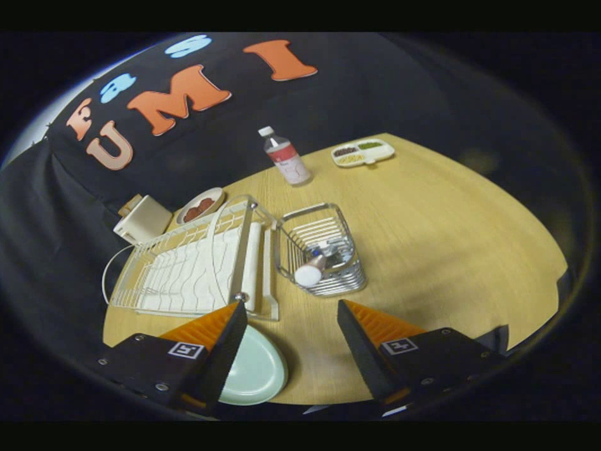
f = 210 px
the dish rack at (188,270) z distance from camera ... 0.42 m
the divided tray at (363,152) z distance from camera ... 0.48 m
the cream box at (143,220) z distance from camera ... 0.58 m
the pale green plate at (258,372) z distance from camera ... 0.20 m
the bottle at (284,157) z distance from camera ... 0.43 m
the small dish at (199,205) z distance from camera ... 0.64 m
